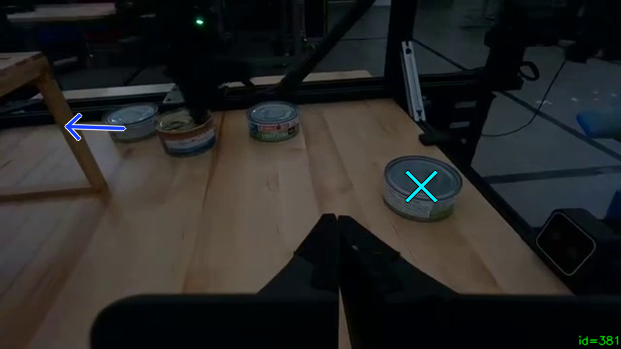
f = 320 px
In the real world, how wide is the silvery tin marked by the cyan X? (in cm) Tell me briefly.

About 7.7 centimetres, judging by the image.

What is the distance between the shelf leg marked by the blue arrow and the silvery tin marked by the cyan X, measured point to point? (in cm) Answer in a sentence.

I'd say 39.5 centimetres.

